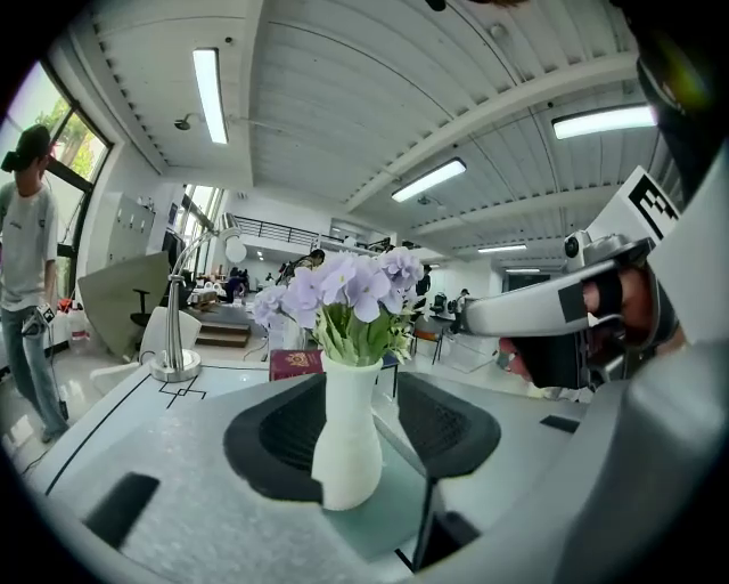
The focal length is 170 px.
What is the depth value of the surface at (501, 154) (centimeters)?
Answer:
143 centimeters
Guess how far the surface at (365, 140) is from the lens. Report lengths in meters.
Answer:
1.73 meters
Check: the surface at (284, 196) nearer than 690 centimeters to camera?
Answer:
yep
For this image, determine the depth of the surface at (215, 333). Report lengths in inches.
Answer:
80 inches
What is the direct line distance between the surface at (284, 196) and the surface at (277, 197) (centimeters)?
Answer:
13 centimeters
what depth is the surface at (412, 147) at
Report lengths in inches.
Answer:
68 inches
